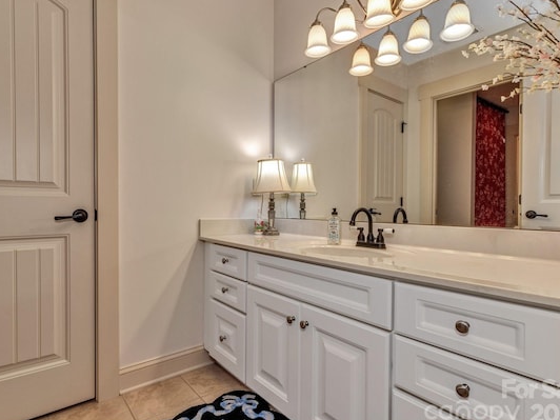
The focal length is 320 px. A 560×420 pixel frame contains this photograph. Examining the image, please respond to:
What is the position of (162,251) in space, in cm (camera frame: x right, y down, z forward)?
(-66, 23, 178)

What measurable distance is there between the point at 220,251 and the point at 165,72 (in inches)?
40.9

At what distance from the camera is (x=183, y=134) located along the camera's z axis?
1.86m

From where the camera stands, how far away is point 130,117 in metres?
1.68

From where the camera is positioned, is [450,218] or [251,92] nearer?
[450,218]

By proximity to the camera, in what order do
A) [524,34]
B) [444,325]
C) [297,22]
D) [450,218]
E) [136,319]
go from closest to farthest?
[444,325] → [524,34] → [450,218] → [136,319] → [297,22]

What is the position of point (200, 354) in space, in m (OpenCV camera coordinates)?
(-0.48, 0.87, 1.92)

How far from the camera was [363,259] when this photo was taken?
3.70ft

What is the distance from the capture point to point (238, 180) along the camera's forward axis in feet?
6.89

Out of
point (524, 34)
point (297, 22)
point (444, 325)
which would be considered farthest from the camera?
point (297, 22)

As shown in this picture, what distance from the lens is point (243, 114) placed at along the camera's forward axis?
7.02ft

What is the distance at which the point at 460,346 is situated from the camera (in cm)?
79

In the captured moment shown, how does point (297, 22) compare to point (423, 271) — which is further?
point (297, 22)

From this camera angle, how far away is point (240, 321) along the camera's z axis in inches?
62.2

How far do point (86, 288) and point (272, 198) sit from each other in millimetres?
1173

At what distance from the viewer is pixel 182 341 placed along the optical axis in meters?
1.86

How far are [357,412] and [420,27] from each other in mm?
1603

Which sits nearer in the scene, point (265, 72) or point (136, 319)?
point (136, 319)

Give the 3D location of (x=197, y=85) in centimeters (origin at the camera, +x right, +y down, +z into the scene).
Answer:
(-49, -74, 193)

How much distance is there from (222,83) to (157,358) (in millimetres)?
1670

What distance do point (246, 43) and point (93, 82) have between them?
3.42 ft

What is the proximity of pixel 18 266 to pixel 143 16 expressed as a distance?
54.7 inches

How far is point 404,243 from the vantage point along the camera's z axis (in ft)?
5.03
